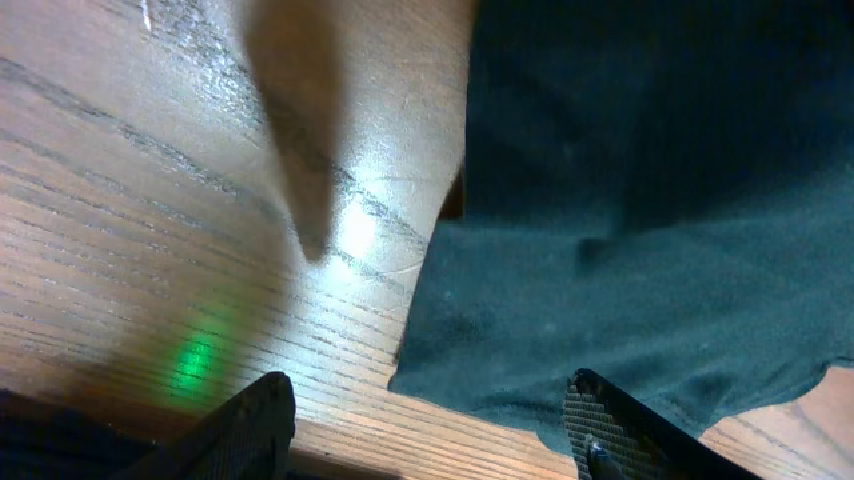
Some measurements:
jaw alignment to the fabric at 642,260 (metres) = right 0.055, up 0.019
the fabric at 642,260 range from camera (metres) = 0.109
